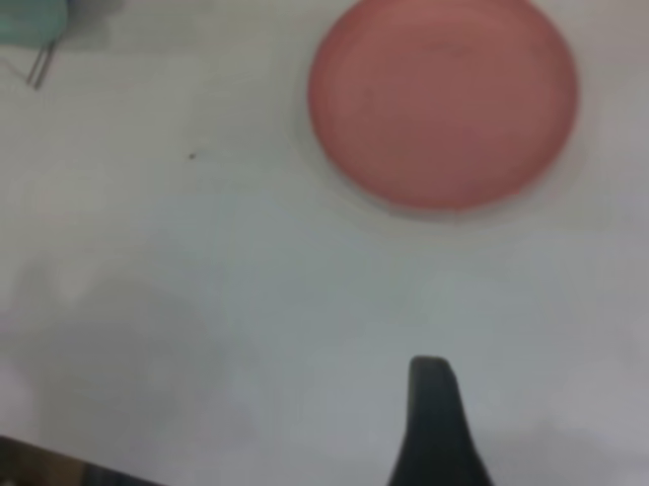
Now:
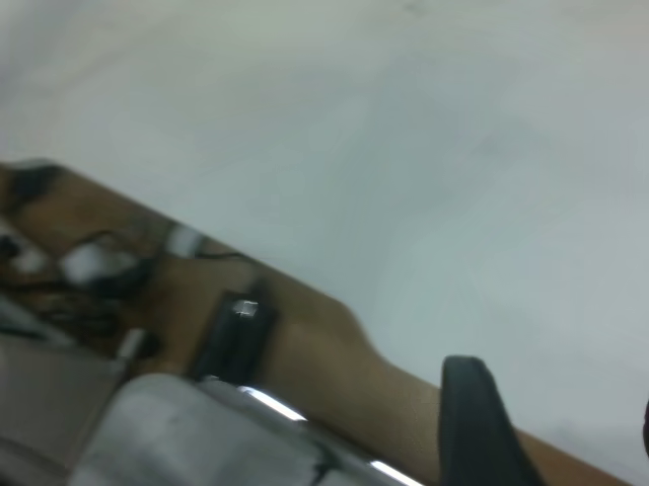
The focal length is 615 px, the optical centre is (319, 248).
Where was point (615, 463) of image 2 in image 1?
out of view
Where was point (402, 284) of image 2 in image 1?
[227, 445]
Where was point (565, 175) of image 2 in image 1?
[365, 302]
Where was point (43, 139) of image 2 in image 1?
out of view
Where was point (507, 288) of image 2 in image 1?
[332, 428]
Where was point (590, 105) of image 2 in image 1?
[376, 229]
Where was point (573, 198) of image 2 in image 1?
[377, 324]
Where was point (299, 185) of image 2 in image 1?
[104, 355]
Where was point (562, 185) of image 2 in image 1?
[364, 312]
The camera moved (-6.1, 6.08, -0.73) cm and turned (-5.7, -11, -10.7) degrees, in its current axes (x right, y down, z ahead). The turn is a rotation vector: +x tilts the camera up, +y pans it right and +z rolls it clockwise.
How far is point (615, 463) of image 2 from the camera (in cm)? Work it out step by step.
Match in image 1: out of view, so can't triangulate
Depth by eye ≈ 38.9 cm
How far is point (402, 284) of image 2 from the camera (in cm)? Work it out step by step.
Match in image 1: (227, 445)
Lens distortion: small
Without the rotation = (227, 445) rotated by (5.7, 11, 10.7) degrees = (318, 368)
Parallax in x = 318 - 402 = -84 px
Pixels from centre = 318 - 319 = -1 px
Depth = (focal length * move right - pixels from centre * move ahead) / parallax = (615 * (-6.1) - (-1) * (-0.73)) / (-84) = (-3751.5 - 0.73) / (-84) = -3752.23 / (-84) = 44.7 cm
